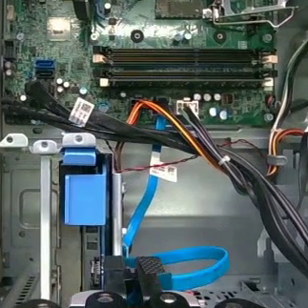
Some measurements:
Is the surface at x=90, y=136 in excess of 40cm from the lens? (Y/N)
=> N
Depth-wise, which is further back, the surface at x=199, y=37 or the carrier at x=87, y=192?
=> the surface at x=199, y=37
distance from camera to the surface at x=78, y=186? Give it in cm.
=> 19.4cm
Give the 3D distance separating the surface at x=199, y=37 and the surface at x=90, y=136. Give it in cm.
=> 19.2cm
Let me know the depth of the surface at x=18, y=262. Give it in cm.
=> 34.1cm
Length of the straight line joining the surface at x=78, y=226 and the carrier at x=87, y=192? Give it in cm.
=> 1.9cm
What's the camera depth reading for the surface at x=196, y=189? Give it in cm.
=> 36.6cm
